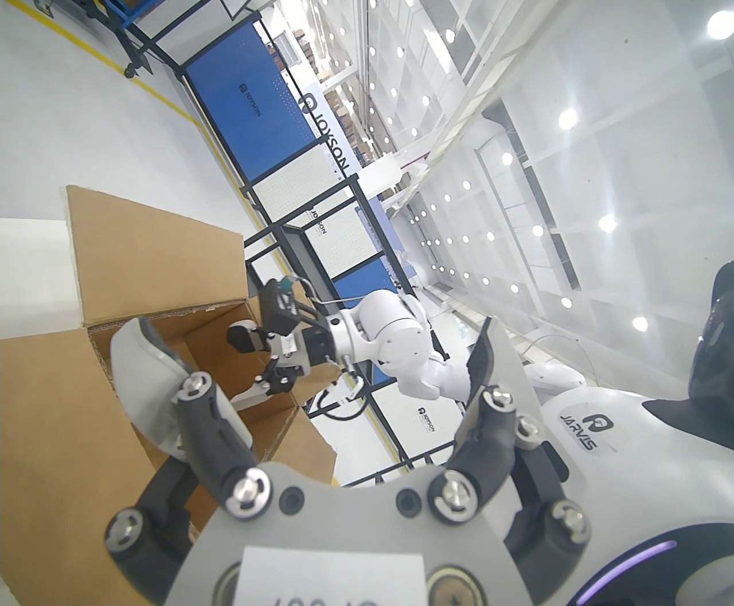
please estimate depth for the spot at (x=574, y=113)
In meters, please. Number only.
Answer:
3.54
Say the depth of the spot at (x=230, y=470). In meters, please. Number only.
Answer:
0.07
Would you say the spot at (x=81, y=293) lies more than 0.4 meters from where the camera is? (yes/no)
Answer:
no
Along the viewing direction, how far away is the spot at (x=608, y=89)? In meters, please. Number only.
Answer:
3.02
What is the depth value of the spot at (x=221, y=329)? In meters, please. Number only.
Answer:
0.52
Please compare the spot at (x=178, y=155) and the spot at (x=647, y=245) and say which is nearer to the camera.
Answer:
spot at (x=178, y=155)
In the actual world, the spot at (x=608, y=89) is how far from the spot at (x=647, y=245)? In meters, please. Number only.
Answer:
2.17
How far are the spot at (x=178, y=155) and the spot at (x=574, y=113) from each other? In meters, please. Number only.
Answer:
4.93
